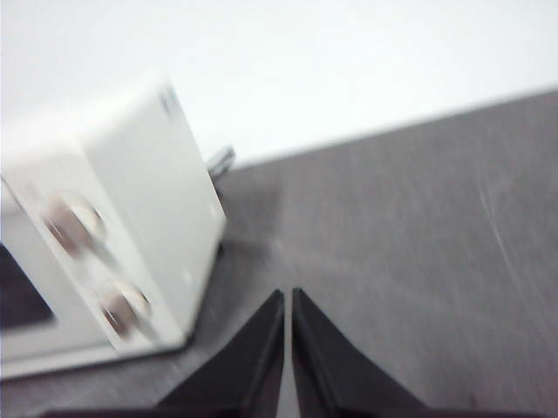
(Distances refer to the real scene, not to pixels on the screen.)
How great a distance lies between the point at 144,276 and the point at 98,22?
1.745ft

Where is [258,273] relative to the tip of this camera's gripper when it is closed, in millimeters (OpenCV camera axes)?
(-31, 42, 309)

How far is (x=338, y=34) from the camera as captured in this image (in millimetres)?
638

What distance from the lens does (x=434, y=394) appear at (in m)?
0.259

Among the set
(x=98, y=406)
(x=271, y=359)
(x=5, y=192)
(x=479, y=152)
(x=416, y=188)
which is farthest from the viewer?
(x=479, y=152)

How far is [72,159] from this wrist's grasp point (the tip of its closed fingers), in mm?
197

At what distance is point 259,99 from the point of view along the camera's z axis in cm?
69.1

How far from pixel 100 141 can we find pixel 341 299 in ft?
0.779

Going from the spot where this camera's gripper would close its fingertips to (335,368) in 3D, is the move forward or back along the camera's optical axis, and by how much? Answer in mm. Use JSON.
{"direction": "back", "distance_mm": 47}

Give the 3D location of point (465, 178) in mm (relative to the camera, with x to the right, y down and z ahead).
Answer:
(225, -37, 496)

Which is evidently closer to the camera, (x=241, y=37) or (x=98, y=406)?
(x=98, y=406)

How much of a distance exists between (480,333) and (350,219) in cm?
21.6

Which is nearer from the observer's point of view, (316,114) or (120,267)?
(120,267)

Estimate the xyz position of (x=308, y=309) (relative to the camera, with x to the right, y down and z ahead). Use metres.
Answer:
(0.006, 0.027, 0.105)

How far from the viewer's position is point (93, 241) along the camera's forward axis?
0.922 ft

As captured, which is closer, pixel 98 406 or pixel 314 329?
pixel 314 329

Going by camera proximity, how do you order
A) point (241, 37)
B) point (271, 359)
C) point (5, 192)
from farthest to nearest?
point (241, 37) > point (5, 192) > point (271, 359)

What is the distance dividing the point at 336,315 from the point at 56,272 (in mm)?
228

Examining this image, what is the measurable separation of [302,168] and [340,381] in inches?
23.66

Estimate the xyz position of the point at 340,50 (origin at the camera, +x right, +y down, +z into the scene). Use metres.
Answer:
(0.090, -0.259, 0.649)

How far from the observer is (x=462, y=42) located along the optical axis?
636mm

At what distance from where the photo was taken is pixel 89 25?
64.4 centimetres

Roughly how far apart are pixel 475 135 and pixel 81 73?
65.5 cm

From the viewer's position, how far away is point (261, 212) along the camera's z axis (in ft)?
1.831

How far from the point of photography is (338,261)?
1.351 ft

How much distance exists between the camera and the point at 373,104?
689mm

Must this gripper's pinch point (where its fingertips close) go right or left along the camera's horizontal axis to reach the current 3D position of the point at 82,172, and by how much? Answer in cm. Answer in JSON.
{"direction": "left", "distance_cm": 13.3}
